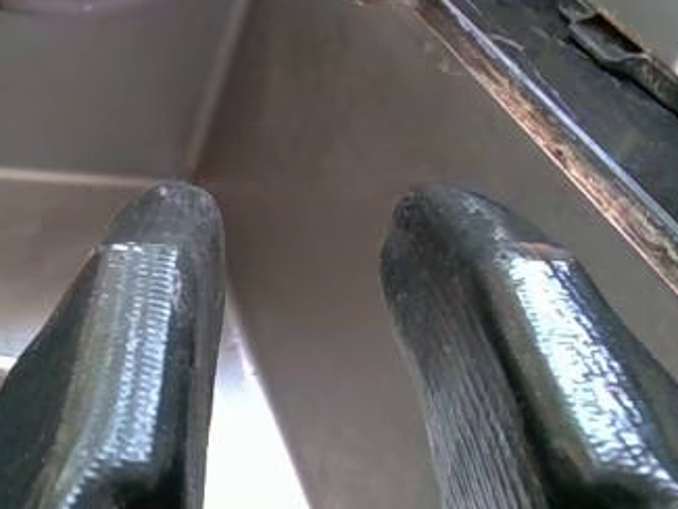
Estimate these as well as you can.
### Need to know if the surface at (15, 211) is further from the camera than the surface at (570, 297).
Yes.

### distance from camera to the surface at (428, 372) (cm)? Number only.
9.0

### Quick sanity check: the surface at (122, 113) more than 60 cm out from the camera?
No.

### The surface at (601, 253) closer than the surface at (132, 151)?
Yes.

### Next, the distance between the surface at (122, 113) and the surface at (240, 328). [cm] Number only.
15.3

